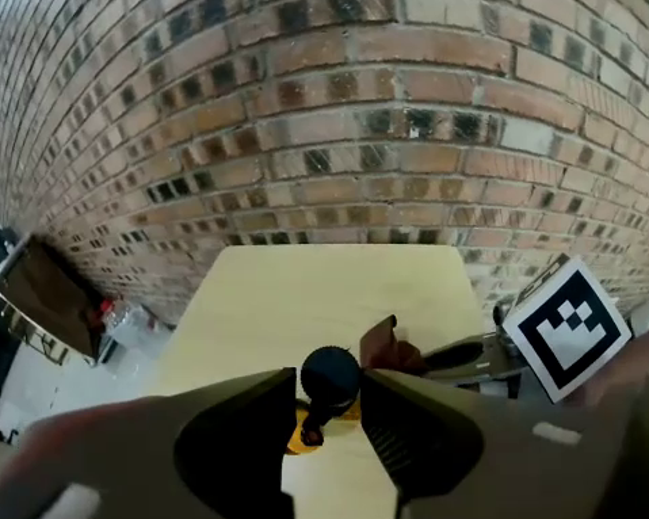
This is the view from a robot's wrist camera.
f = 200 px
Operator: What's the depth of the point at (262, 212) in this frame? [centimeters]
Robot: 45.9 centimeters
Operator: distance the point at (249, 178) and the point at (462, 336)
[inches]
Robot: 19.6 inches
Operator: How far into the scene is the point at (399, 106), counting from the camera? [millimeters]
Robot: 272 millimeters
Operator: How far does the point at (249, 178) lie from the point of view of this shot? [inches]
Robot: 15.7 inches
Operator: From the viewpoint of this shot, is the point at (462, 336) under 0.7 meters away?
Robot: yes
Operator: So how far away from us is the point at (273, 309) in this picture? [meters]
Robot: 0.383 meters
